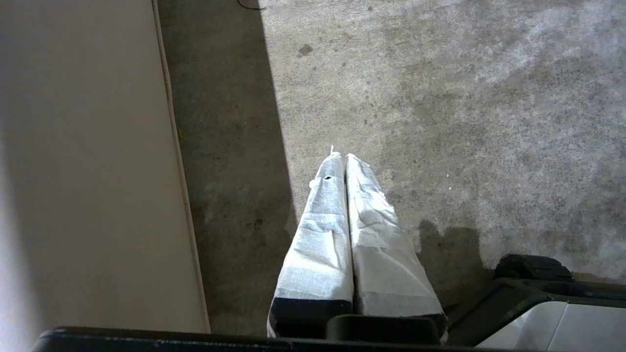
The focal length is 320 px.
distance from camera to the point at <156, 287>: 12.4 in.
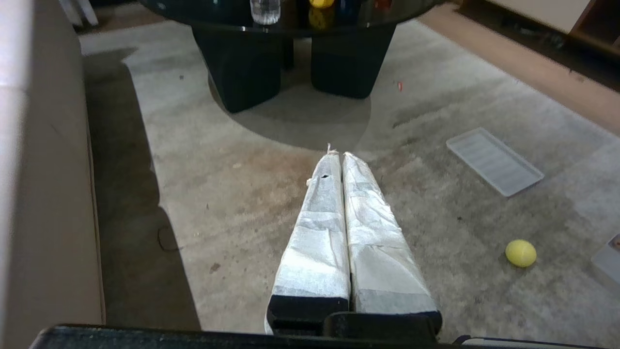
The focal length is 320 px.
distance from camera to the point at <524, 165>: 40.6 in.
